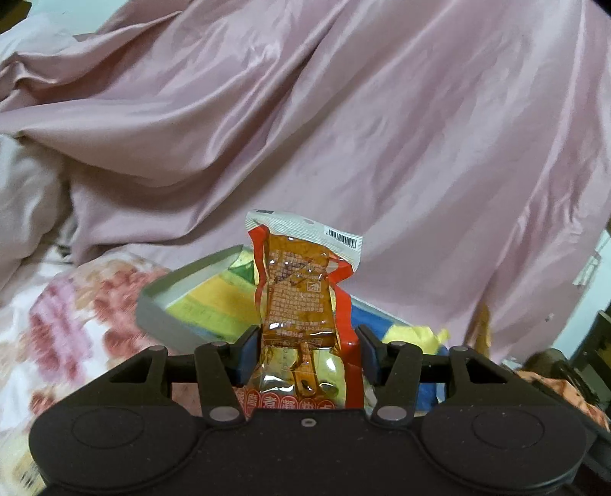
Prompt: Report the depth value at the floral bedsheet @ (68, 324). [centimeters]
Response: 19.8 cm

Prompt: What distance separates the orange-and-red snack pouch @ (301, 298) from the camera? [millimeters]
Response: 152 mm

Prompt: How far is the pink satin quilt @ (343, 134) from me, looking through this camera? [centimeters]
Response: 44.8 cm

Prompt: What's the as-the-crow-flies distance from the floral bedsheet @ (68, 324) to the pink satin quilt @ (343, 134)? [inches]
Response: 18.7 in

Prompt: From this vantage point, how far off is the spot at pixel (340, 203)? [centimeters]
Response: 46.6 cm

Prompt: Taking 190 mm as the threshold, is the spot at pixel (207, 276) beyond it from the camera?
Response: yes

